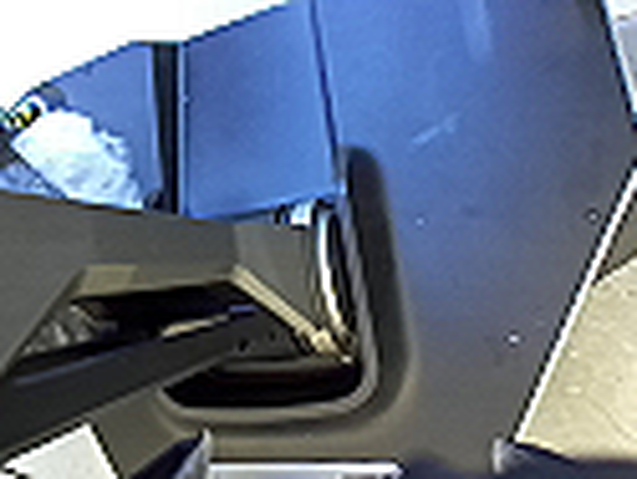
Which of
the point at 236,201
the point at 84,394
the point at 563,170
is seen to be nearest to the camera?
the point at 84,394

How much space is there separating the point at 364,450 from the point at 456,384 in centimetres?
9.0

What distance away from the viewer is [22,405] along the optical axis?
0.142m

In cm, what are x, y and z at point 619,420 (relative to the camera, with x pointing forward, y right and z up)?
(61.7, 38.5, -23.3)

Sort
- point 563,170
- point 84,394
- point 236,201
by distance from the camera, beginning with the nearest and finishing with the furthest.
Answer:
point 84,394
point 563,170
point 236,201

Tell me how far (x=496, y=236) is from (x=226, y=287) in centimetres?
21.5

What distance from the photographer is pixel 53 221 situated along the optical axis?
143mm

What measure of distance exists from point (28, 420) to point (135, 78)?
17.40 inches

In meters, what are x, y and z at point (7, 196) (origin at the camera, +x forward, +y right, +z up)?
(0.131, -0.093, 0.013)

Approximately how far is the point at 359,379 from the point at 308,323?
3.28 inches

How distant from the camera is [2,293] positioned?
126mm

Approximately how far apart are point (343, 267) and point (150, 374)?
0.201 metres

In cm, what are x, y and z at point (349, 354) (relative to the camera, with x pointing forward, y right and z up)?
(36.8, 2.4, -9.1)

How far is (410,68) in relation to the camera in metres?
0.407

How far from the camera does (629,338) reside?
0.618 metres

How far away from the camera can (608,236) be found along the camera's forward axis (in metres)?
0.349

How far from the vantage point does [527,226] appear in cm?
36.6

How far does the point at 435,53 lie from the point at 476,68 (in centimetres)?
3.7

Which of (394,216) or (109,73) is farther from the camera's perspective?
(109,73)

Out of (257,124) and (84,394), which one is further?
(257,124)

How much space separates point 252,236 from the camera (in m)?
0.280

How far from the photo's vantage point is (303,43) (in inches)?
18.98
